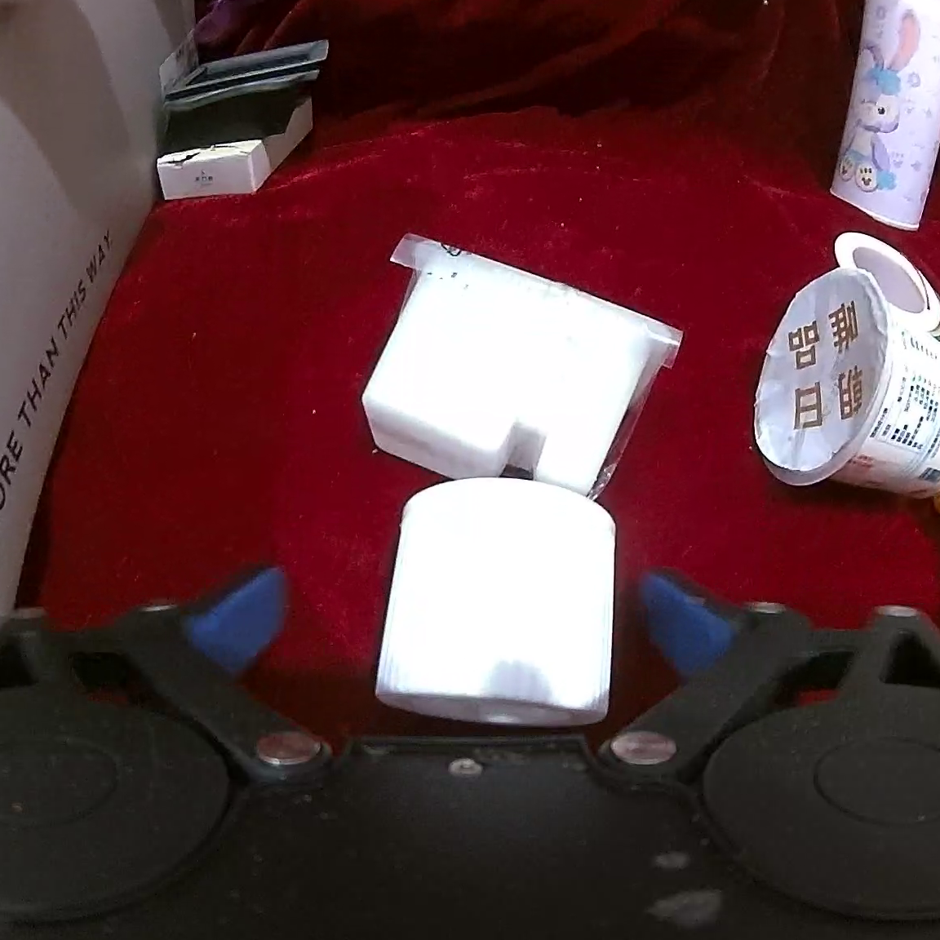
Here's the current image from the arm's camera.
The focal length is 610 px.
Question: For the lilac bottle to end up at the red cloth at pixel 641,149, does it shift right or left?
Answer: Left.

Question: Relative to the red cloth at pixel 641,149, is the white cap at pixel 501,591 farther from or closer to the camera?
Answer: Closer.

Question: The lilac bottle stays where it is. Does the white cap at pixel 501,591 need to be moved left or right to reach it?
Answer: Right.

